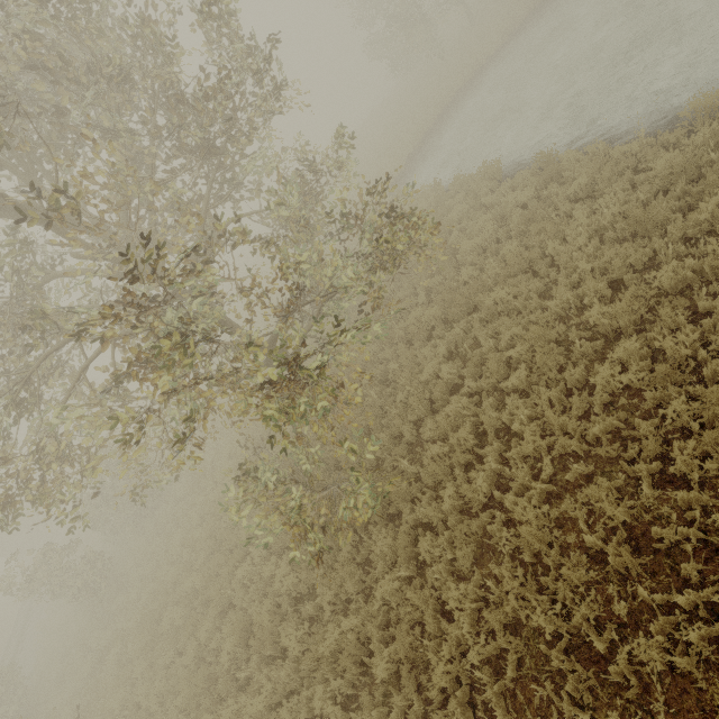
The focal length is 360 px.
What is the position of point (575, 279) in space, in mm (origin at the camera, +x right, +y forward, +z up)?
(4610, 7664, 1712)

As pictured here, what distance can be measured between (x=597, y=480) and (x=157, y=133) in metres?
10.1

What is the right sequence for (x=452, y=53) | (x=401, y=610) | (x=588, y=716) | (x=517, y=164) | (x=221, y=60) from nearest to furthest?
(x=588, y=716) < (x=401, y=610) < (x=221, y=60) < (x=517, y=164) < (x=452, y=53)

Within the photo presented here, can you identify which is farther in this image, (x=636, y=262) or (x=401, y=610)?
(x=636, y=262)

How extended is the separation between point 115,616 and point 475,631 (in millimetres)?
16831

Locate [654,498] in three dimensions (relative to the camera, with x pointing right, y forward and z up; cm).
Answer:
(406, 495, -191)

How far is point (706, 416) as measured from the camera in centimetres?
480

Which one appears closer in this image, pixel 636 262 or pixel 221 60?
pixel 636 262

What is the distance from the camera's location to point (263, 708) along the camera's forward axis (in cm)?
699

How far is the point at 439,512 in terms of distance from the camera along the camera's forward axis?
6.99 meters

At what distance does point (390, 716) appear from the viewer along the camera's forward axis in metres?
5.43

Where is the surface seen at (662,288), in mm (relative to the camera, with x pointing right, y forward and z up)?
(5280, 6270, 1244)

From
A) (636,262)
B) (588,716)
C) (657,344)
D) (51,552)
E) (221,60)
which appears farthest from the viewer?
(51,552)

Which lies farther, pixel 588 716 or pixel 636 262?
pixel 636 262

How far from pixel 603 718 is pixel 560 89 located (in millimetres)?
17848

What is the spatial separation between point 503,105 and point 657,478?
17564 millimetres

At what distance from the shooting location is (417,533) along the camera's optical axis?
724 cm

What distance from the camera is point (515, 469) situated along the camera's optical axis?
6312 millimetres

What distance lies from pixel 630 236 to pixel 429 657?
8.69m

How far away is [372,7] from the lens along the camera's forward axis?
25422 millimetres

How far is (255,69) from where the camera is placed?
7539 millimetres

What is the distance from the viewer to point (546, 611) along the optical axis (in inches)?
198
